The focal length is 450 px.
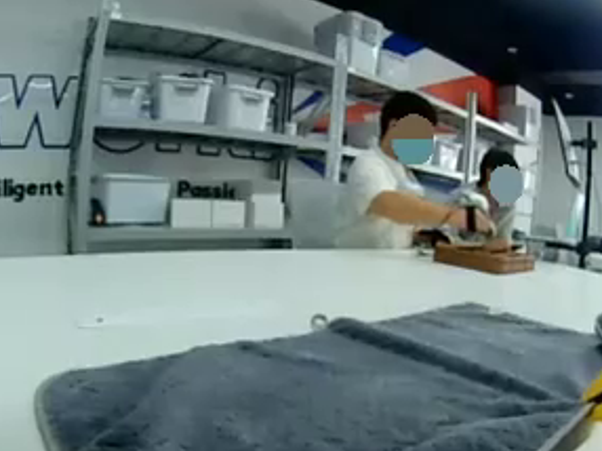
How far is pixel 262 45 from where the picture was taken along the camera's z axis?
2523 mm

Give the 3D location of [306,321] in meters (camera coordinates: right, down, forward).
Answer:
(0.007, 0.131, 0.602)

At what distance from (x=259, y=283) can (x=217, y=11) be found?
2736 millimetres

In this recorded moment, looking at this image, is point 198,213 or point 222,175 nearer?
point 198,213

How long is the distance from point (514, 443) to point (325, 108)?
333.8 centimetres

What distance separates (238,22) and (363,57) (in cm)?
93.8

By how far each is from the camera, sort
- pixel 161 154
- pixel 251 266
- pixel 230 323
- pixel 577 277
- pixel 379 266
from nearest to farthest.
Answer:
pixel 230 323, pixel 251 266, pixel 379 266, pixel 577 277, pixel 161 154

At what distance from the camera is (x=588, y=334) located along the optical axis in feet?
2.027

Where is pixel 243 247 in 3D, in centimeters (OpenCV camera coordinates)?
(-40.9, 15.2, 314.6)

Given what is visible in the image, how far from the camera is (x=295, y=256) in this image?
124.0 cm

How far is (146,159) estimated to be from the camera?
2.768 metres

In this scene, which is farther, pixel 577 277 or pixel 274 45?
pixel 274 45

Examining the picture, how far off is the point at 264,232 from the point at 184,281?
1.863 meters

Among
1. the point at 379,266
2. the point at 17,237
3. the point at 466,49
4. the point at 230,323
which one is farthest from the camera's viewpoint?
the point at 466,49

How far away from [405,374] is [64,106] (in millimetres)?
2680

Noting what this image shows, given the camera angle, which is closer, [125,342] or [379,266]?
[125,342]

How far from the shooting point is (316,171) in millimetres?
3484

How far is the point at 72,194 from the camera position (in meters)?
2.455

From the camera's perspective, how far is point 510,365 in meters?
0.448

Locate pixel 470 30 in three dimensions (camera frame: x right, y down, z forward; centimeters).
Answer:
(164.3, -198.7, 392.0)

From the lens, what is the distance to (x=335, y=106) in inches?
109.90

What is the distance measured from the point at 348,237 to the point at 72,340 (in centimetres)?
136.1

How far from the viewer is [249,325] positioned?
0.566 meters
